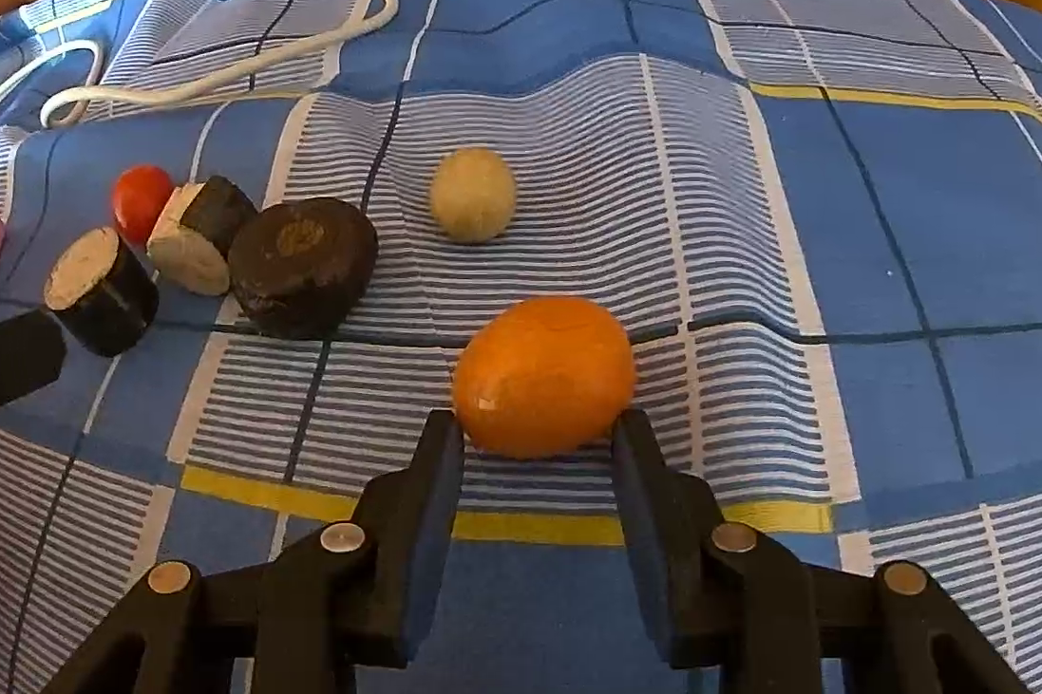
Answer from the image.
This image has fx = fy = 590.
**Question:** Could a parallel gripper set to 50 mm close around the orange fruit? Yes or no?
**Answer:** Yes

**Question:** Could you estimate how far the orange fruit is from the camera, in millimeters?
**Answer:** 110

